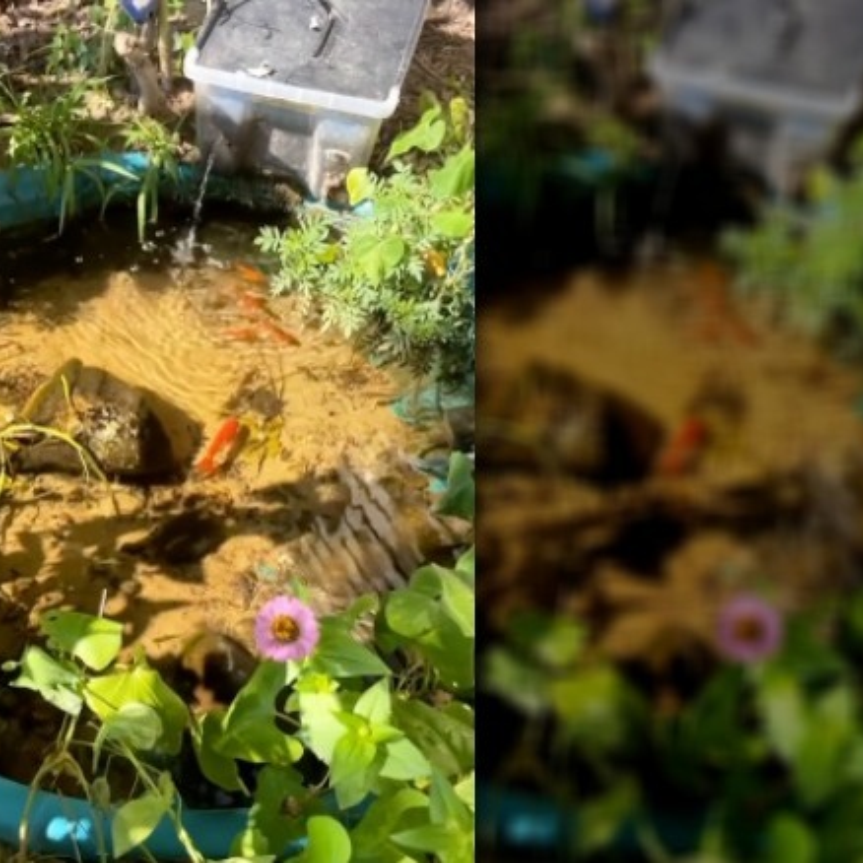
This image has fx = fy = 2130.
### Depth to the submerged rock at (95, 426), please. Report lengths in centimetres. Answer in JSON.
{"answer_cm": 314.6}

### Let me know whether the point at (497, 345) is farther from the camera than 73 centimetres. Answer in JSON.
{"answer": true}

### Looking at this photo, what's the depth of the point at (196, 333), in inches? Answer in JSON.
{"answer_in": 134.5}

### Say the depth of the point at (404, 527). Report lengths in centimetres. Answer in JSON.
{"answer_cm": 314.7}

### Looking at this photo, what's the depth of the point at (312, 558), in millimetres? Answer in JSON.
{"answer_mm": 3076}

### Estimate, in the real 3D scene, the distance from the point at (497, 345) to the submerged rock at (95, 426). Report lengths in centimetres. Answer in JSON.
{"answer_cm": 180.7}

